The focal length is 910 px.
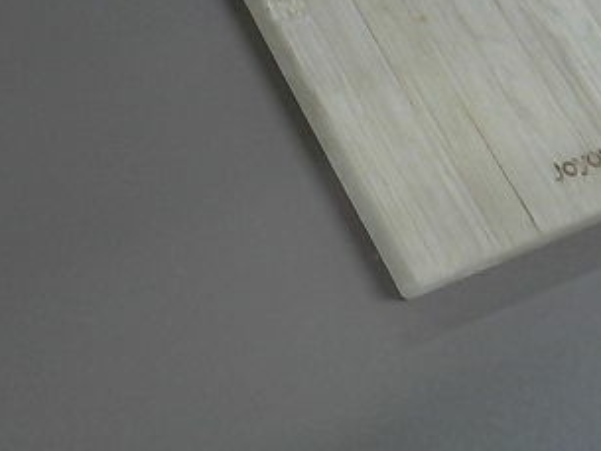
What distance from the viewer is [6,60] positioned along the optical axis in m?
0.40

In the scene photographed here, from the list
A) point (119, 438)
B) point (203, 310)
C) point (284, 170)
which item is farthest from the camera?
point (284, 170)

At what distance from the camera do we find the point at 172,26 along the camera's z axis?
1.392 feet

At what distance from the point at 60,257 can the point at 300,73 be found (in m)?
0.13

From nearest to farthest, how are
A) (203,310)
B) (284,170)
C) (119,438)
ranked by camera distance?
(119,438)
(203,310)
(284,170)

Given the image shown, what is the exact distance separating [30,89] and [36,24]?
35 mm

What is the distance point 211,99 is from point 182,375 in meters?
0.13

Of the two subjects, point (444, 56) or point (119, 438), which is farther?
point (444, 56)

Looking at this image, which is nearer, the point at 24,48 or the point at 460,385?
the point at 460,385

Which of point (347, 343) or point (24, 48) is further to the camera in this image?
point (24, 48)

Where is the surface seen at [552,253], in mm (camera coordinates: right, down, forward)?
(112, 12, 404)

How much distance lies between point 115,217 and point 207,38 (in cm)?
10.1

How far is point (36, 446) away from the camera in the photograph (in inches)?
13.11

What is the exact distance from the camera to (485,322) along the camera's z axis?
385 millimetres

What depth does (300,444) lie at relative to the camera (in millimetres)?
349

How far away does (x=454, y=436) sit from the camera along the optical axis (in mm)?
360

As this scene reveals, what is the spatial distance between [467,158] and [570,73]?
0.244 feet

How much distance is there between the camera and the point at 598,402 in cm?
37.7

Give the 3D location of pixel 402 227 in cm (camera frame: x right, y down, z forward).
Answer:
(4.3, 0.1, 37.9)

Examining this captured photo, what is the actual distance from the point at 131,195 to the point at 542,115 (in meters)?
0.19

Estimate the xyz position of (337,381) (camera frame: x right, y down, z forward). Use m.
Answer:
(0.015, 0.062, 0.363)

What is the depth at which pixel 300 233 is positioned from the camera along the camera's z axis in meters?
0.39

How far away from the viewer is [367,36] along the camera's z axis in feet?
1.38
